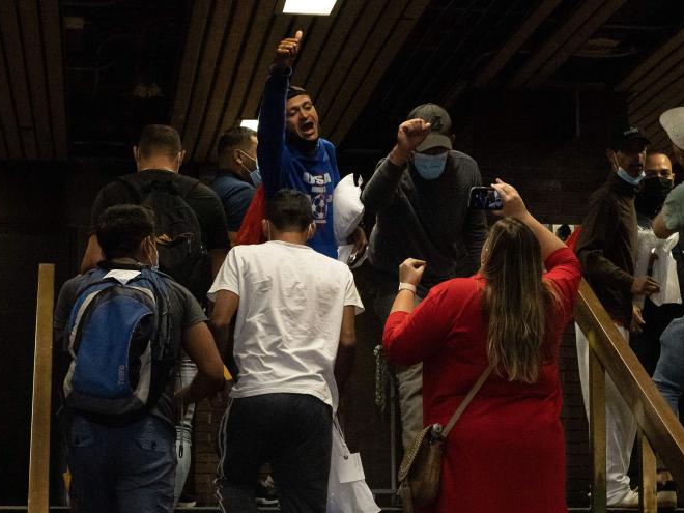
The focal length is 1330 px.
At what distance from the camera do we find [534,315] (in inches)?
166

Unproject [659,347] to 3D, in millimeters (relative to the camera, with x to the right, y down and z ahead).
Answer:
(1694, 486, 7103)

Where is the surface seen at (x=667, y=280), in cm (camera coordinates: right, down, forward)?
(170, 12, 694)

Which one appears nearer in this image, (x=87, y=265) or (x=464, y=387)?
(x=464, y=387)

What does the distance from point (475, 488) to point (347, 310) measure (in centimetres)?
98

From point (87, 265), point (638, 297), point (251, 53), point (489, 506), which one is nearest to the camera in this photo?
point (489, 506)

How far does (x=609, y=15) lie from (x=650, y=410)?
440 cm

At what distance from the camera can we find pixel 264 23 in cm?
858

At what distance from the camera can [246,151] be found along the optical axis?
6.51 metres

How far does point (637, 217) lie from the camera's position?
23.7ft

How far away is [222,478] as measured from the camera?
15.1 feet

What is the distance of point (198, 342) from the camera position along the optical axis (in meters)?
4.44

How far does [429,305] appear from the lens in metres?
4.24

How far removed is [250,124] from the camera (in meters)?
10.6

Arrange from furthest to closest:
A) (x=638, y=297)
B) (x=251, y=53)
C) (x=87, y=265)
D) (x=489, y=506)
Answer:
1. (x=251, y=53)
2. (x=638, y=297)
3. (x=87, y=265)
4. (x=489, y=506)

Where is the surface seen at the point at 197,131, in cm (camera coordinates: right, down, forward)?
(-119, -104, 1100)

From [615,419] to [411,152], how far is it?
6.13 ft

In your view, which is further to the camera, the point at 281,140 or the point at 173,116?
the point at 173,116

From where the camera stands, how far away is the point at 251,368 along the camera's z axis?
180 inches

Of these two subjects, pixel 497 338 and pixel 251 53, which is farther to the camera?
pixel 251 53

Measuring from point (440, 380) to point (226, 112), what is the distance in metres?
6.47

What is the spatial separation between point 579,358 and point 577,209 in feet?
11.7

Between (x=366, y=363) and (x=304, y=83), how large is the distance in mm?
2500
